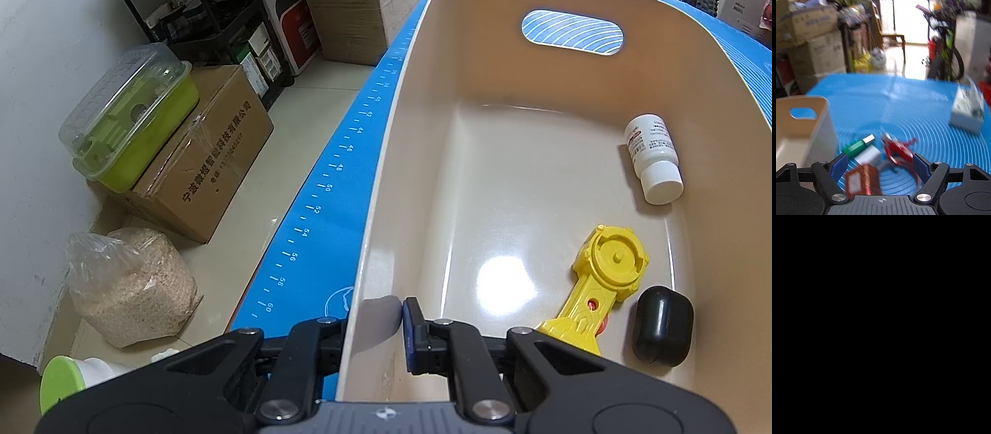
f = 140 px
Looking through the camera, the blue mat at (921, 107) is about 41.3 centimetres away.
From the lens, the white block at (868, 155) is about 25.2 centimetres away.
The estimated depth of the red-brown box at (863, 180) from the camera is 19.4 centimetres.
